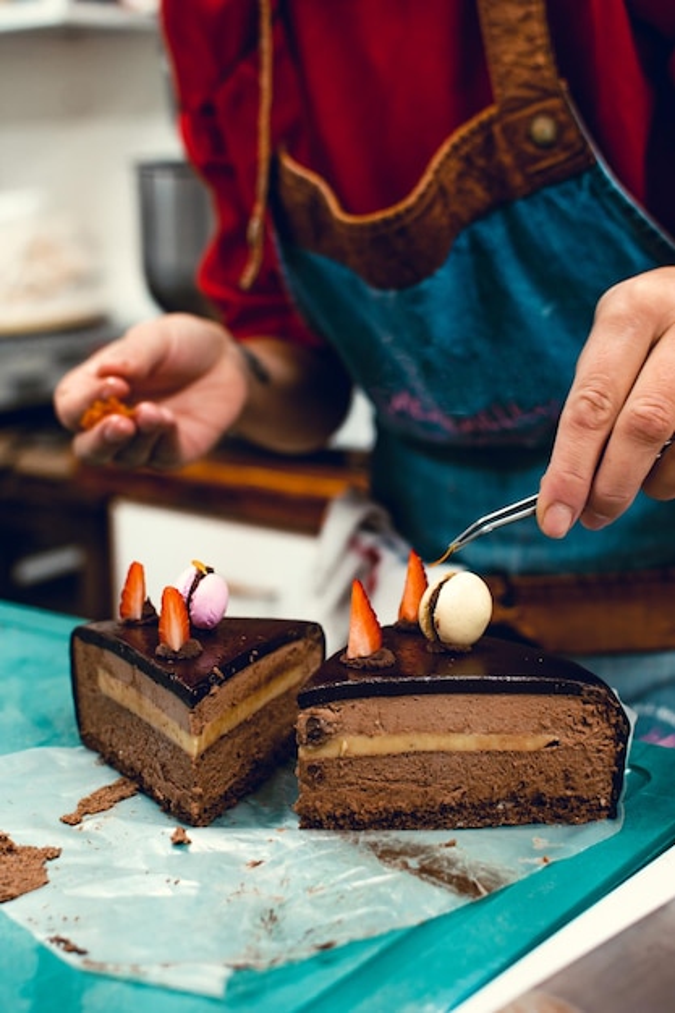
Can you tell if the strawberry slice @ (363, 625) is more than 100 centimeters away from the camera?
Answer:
no
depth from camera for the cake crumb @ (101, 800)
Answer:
72.7 centimeters
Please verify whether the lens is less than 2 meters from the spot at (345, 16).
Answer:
yes
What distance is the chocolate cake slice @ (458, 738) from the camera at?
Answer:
71.7 centimeters
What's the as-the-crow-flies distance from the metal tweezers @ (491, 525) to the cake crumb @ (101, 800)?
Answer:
19.1 centimeters
